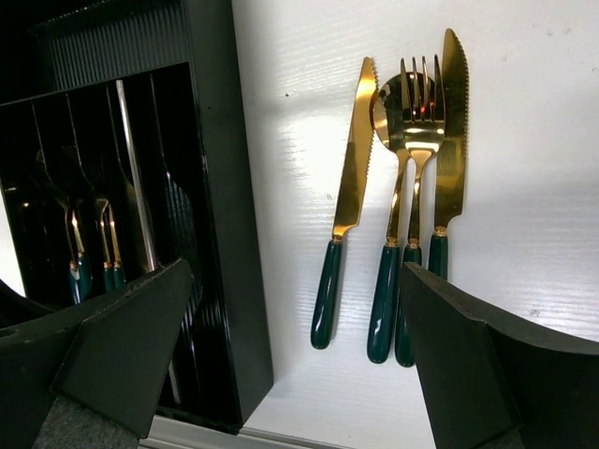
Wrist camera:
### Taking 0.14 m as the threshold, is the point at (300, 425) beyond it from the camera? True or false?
true

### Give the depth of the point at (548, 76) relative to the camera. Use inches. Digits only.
7.4

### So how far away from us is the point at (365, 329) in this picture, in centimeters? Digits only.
25.6

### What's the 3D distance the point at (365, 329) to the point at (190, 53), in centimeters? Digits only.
21.0

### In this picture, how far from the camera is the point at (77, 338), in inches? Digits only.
3.1

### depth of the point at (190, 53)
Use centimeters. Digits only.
21.3

